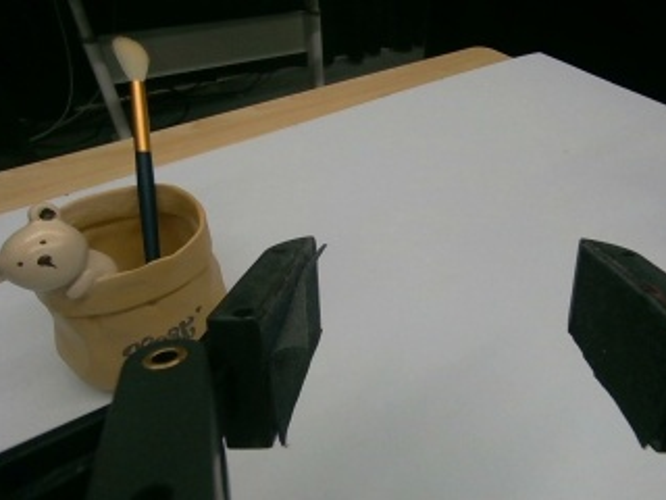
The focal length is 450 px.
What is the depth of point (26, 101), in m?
1.41
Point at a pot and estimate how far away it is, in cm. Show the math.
Position in the image: (136, 298)
Opposite edges: (55, 331), (190, 196)
Size in pixels = √((190 - 55)² + (331 - 196)²) = 191 px
Real size ≈ 8.6 cm
Distance from the camera = focal length × real size / size in pixels = 450 × 8.6 / 191 = 20.3 cm
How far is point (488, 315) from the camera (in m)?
0.28
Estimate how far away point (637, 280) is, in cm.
8.0
